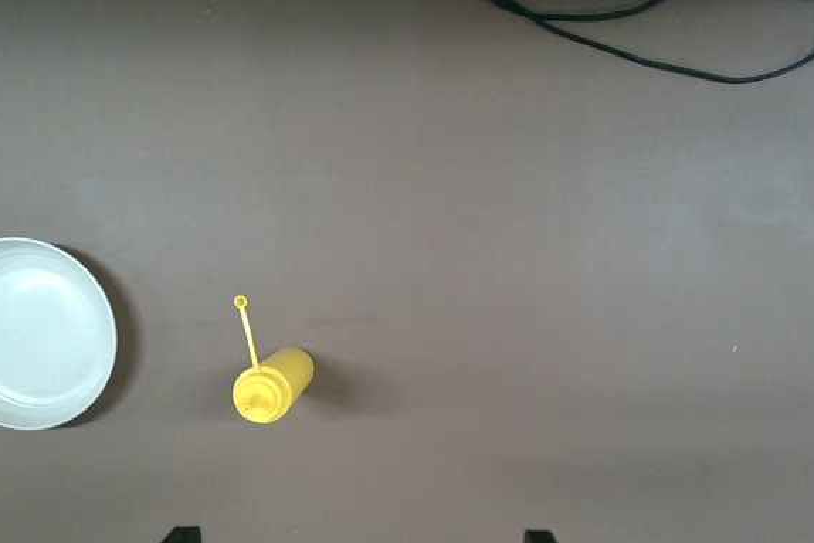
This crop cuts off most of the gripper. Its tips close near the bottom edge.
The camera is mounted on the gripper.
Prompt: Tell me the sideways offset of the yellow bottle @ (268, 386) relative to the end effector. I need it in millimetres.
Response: Best guess: 94 millimetres left.

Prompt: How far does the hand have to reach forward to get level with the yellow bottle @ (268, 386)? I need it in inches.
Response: 10.9 inches forward.

